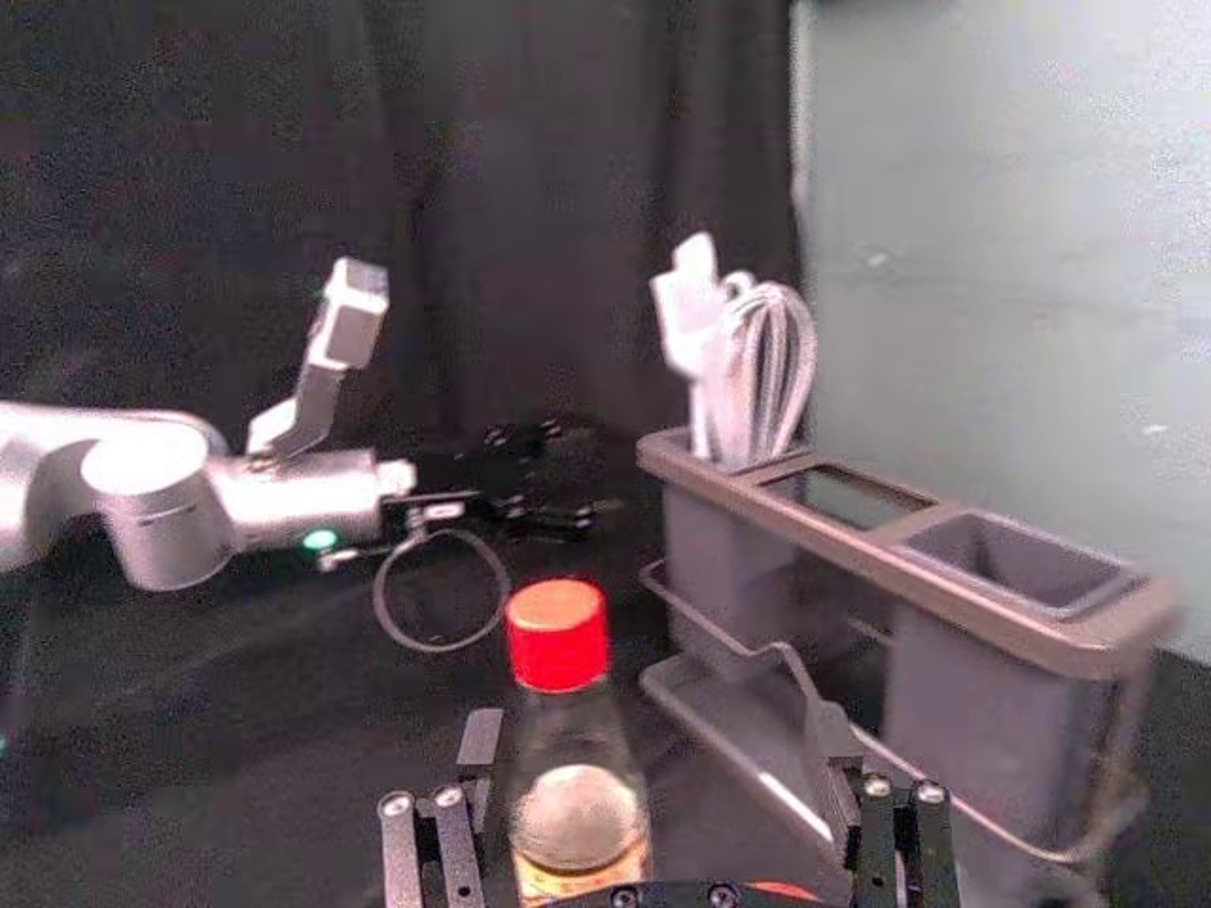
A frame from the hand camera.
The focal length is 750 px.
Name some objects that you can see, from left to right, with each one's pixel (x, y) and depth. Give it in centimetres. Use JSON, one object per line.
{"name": "glass bottle", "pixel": [579, 825], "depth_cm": 21.7}
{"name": "gray utensil holder", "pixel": [1020, 657], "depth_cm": 23.5}

